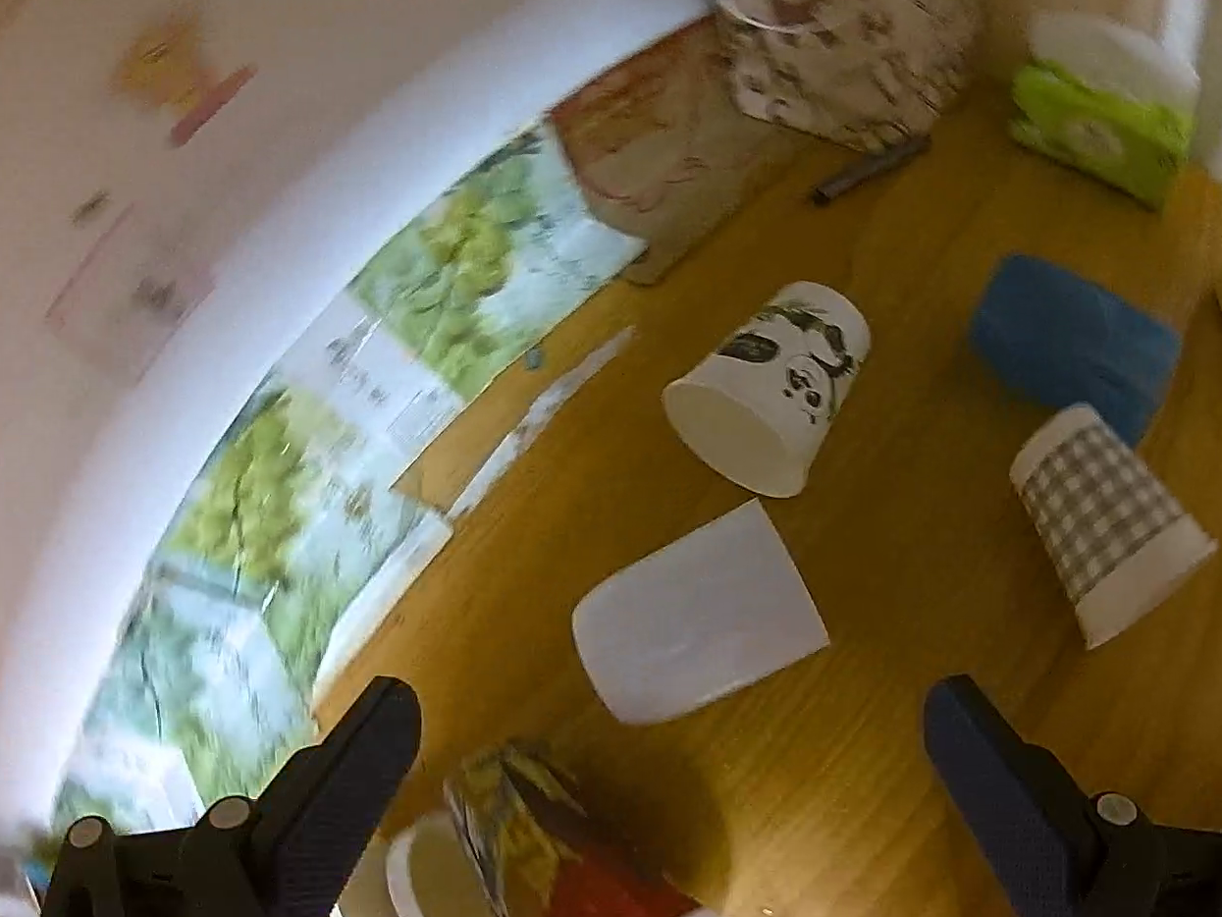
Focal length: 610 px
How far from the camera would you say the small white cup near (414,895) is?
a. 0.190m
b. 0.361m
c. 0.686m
a
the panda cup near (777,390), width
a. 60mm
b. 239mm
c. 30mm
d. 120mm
a
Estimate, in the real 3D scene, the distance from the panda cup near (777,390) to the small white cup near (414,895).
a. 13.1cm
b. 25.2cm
b
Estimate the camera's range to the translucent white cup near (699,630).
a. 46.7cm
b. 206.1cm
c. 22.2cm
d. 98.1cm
c
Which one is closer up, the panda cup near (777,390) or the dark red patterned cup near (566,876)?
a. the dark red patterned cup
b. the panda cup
a
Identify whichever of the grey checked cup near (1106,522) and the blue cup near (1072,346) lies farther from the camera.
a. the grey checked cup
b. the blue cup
b
